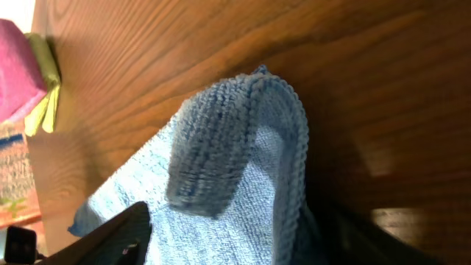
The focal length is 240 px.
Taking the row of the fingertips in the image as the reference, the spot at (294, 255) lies below it.
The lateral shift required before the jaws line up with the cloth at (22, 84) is 307 mm to the left.
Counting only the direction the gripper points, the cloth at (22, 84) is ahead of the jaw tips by 266 mm.
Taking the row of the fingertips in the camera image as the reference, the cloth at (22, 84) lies above it.
